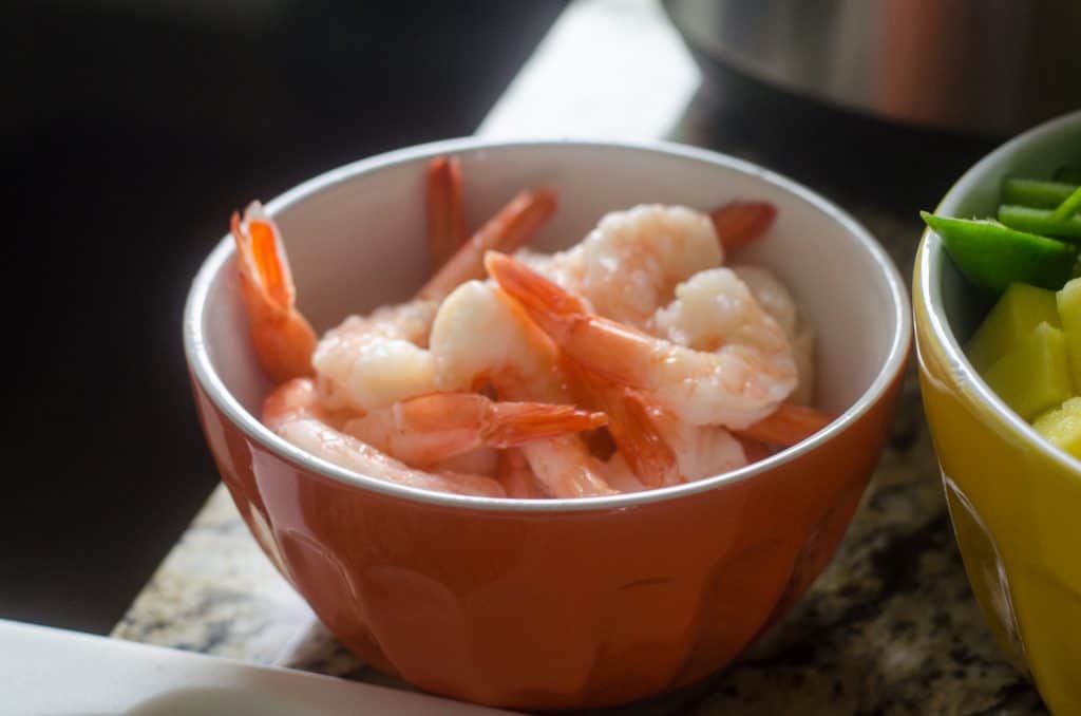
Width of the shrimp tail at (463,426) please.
1.1 centimetres
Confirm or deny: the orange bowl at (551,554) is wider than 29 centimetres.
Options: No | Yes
No
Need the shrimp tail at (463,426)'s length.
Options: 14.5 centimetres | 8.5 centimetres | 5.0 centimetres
5.0 centimetres
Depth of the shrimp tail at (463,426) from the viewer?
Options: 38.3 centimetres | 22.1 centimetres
38.3 centimetres
